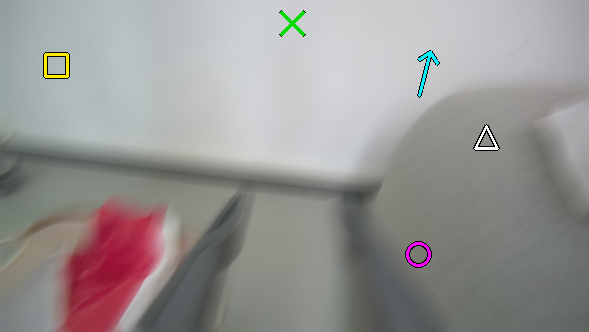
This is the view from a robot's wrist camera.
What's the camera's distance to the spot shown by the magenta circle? Around 0.193m
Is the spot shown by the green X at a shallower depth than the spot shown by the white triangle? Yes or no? No
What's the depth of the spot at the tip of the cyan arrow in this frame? Around 0.335m
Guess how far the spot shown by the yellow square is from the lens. Around 0.437m
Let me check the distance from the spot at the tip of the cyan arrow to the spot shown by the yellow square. Around 0.716m
